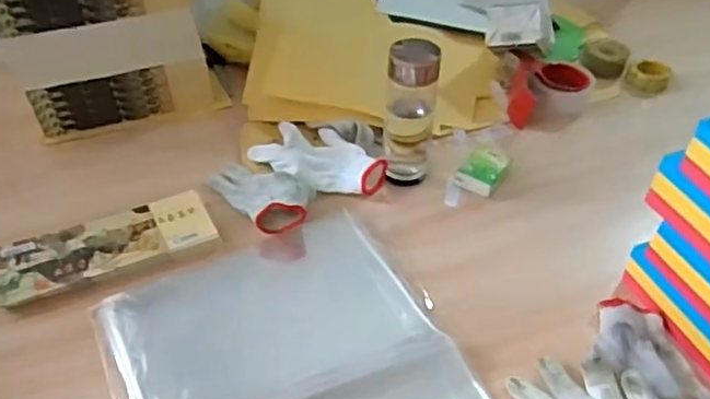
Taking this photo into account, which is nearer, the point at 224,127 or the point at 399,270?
the point at 399,270

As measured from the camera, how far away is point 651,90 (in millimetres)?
1095

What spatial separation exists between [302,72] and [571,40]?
20.14 inches

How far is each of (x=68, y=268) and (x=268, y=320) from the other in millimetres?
246

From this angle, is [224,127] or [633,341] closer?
[633,341]

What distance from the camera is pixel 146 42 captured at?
3.154ft

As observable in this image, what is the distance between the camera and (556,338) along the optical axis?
2.353 feet

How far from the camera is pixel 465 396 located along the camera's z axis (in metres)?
0.66

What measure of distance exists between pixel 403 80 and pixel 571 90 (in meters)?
0.35

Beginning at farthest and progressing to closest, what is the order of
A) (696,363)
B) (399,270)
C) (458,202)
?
(458,202), (399,270), (696,363)

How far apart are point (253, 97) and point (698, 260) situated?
2.094 feet

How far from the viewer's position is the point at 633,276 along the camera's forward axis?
77.3 cm

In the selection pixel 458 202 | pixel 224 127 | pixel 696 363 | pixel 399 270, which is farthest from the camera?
pixel 224 127

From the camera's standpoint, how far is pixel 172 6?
37.34 inches

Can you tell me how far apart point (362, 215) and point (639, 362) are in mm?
376

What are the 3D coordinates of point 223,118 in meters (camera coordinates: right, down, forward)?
(-0.196, -0.117, 0.999)

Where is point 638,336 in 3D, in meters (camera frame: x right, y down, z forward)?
(0.310, 0.152, 0.718)

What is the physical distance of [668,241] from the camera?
0.70 meters

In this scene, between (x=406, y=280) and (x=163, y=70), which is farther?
(x=163, y=70)

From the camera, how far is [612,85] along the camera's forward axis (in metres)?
1.13

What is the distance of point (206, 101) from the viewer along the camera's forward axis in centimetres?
105.0

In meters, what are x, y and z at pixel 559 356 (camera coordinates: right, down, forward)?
(0.219, 0.170, 0.699)

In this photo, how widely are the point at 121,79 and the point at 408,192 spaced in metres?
0.45
